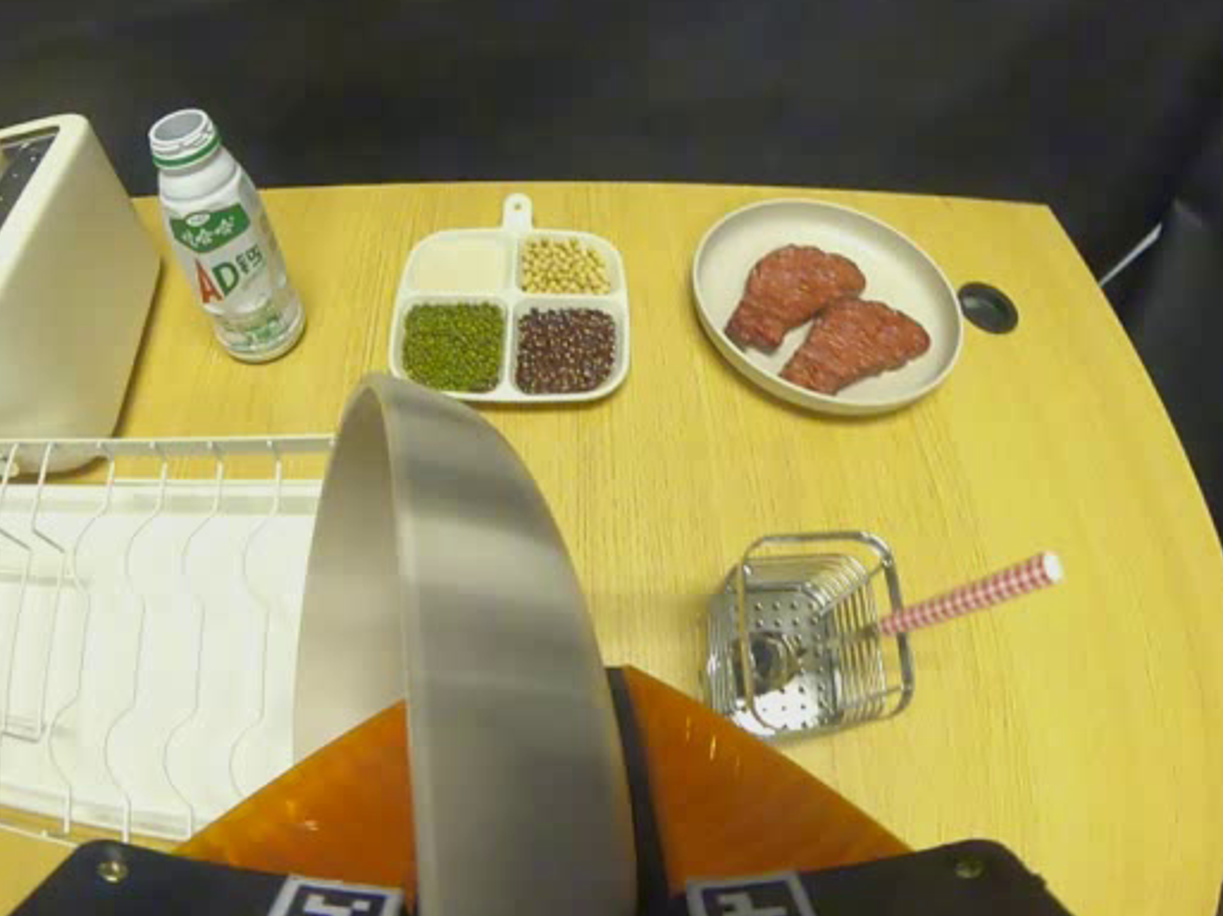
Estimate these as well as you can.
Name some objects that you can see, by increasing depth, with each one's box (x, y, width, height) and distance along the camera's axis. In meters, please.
- wire fry basket: [706, 532, 207, 207], 0.366 m
- white green bottle: [150, 107, 155, 256], 0.397 m
- brown meat piece: [782, 298, 150, 96], 0.501 m
- brown meat piece: [725, 246, 140, 105], 0.532 m
- white divided tray: [389, 193, 243, 210], 0.552 m
- white round plate: [691, 198, 272, 217], 0.553 m

